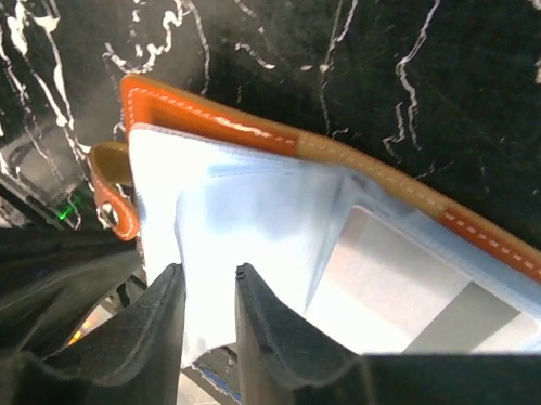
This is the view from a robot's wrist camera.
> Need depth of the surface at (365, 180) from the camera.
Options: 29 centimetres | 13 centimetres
13 centimetres
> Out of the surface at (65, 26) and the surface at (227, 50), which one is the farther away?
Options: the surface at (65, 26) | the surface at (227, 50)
the surface at (65, 26)
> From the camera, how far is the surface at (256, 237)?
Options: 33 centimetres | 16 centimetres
16 centimetres
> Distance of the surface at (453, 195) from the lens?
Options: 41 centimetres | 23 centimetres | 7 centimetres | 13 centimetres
13 centimetres
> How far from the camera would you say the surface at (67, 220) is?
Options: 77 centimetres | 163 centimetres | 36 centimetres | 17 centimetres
36 centimetres
